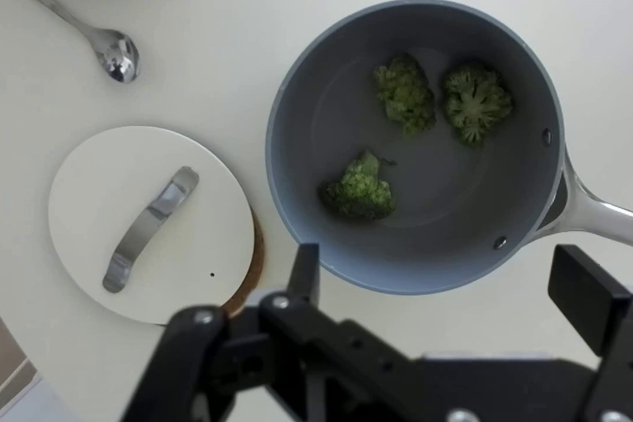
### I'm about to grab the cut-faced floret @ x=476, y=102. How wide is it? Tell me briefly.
Something like 5.0 cm.

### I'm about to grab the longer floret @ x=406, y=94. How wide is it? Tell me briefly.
Something like 4.0 cm.

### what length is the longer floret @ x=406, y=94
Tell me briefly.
6.3 cm.

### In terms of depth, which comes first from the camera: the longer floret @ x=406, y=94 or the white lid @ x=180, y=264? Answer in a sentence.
The longer floret is nearer the lens.

